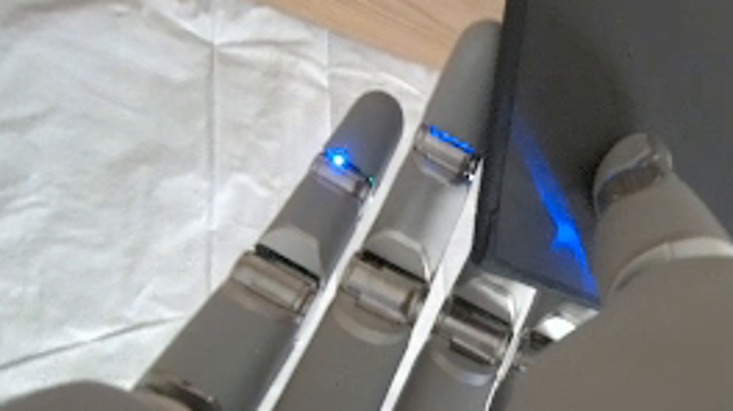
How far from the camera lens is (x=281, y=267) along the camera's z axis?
0.12m

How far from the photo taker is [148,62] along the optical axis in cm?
60.5

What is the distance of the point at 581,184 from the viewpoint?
0.12 metres

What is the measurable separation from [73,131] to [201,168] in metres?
0.09

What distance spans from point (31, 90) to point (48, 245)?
0.11 m

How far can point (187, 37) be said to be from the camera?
0.63 m

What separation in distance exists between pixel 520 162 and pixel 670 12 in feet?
0.22

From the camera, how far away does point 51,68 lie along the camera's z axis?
0.57 m

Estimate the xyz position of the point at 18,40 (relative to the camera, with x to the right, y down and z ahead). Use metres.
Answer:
(-0.256, -0.108, 0.562)

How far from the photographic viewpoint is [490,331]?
0.374 feet

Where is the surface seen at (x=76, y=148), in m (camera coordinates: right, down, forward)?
(-0.220, -0.034, 0.555)

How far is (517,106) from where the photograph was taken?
0.12 meters

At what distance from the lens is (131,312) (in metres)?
0.53

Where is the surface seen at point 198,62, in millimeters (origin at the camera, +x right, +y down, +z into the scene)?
(-142, -112, 626)

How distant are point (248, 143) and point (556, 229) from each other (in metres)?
0.52

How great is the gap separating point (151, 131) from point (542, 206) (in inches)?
20.32

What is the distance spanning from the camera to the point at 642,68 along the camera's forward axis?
13.9 cm

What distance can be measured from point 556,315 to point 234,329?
0.196 feet
